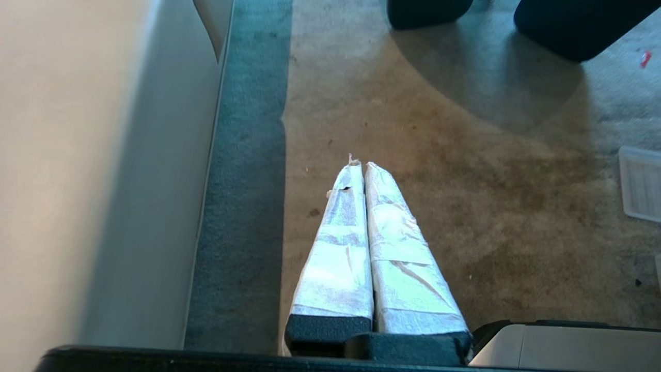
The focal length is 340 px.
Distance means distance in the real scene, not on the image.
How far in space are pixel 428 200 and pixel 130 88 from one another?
0.62 meters

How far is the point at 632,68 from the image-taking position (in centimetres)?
92.8

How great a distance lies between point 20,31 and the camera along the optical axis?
0.40 meters

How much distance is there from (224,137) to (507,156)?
0.71 m

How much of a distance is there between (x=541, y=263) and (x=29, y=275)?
0.85 metres

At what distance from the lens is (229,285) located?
717 millimetres

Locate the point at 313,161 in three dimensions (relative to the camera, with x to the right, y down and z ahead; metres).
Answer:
(-0.038, -0.080, 0.828)

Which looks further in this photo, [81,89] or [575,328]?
[575,328]

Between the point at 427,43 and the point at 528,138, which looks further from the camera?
the point at 427,43

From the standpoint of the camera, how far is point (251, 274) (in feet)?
2.38

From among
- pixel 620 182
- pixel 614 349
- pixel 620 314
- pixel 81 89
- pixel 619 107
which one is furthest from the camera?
pixel 619 107

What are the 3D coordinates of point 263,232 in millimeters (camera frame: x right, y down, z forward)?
(-148, 86, 761)

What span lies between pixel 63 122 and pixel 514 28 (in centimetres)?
112.5

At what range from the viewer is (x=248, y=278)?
2.371 feet

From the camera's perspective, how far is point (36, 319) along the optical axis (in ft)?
0.93

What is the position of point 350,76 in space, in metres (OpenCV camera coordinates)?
(0.059, -0.325, 0.924)

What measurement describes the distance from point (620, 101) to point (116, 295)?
118.4cm

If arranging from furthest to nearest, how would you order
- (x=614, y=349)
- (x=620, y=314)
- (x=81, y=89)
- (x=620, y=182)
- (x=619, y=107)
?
(x=619, y=107) > (x=620, y=182) > (x=620, y=314) > (x=614, y=349) > (x=81, y=89)

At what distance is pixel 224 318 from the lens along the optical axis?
2.269 feet

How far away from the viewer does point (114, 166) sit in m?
0.35

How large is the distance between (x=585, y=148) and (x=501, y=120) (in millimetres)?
213

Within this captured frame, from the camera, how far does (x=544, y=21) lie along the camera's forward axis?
91.0cm

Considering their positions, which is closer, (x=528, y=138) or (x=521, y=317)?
(x=521, y=317)
